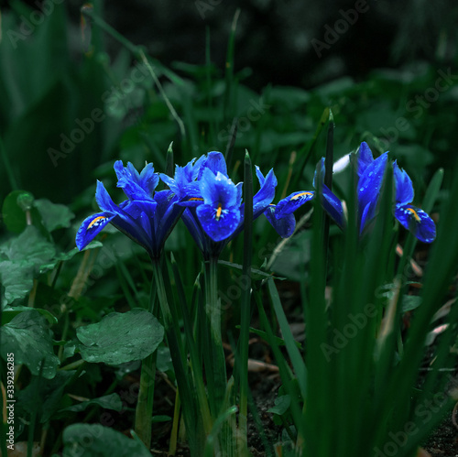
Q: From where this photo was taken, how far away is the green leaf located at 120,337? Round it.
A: 19 in
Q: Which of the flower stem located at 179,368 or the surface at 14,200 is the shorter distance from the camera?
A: The flower stem located at 179,368
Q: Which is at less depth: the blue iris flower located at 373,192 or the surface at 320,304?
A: The surface at 320,304
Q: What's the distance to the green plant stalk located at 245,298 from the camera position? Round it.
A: 18 in
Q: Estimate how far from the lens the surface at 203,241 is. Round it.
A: 18 in
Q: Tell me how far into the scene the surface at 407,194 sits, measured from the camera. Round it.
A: 18 in
